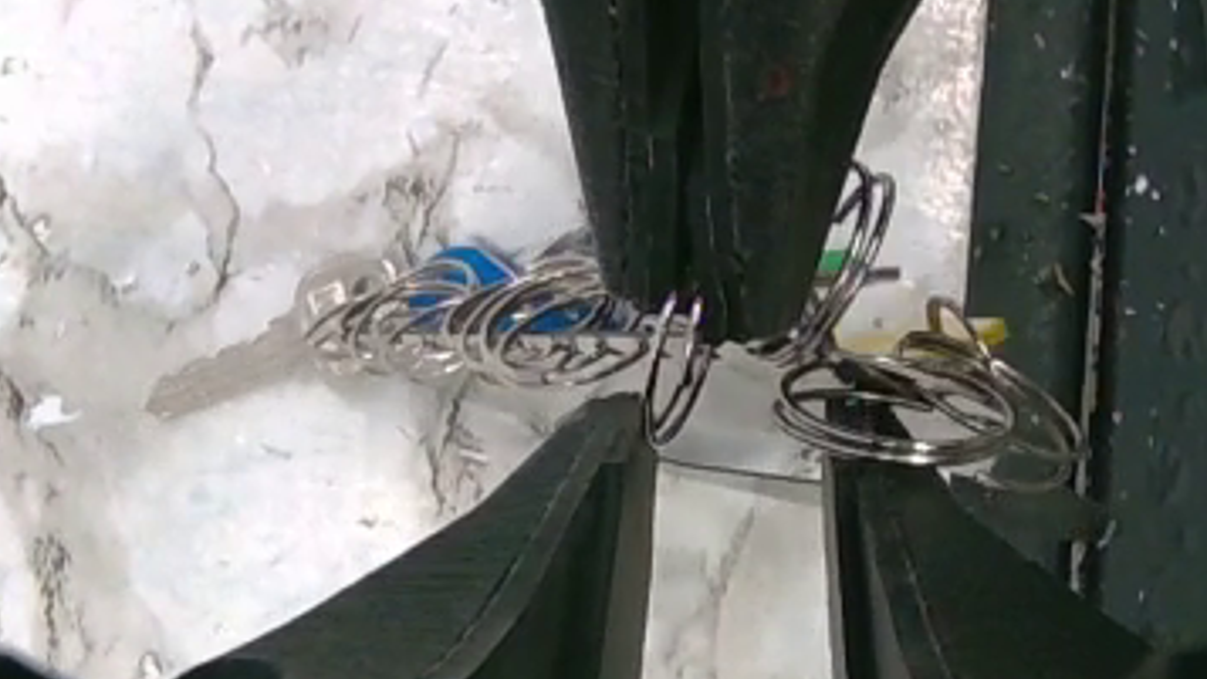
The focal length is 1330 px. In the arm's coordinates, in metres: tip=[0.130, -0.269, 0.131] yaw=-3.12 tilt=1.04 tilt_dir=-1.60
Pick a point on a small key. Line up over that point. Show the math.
Small key: at (251, 366)
Spot straight below the gripper: (714, 454)
Error right in the image: about -0.090 m
Error up in the image: about 0.017 m
Image right, in the arm's axes = (cos(yaw), sin(yaw)) = (cos(-3.12), sin(-3.12)) = (-1.000, -0.022)
Image up, in the arm's axes = (-sin(yaw), cos(yaw)) = (0.022, -1.000)
Move = error right * image right + error up * image up = -0.090 * (-1.000, -0.022) + 0.017 * (0.022, -1.000) = (0.090, -0.015) m
Target = tip + move = (0.130, -0.269) + (0.090, -0.015) = (0.220, -0.284) m
Distance to move = sqrt(0.090^2 + (-0.015)^2) = 0.091 m
Lined up before moving (within 0.02 m)? 0.091 >= 0.02, so no
